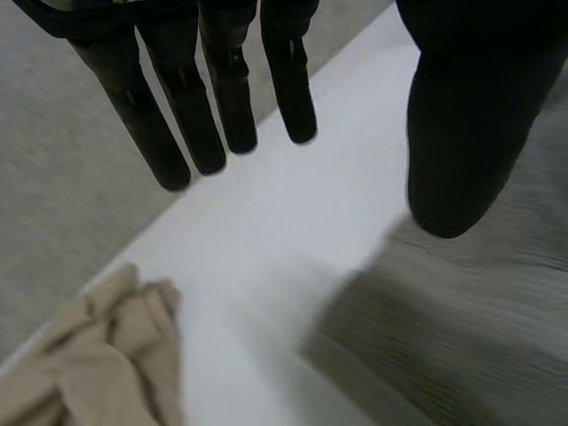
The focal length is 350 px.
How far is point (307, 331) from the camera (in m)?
0.27
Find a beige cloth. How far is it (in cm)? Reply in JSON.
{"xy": [101, 367], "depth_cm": 28.8}
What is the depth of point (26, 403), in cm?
28.0
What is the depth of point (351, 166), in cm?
40.6
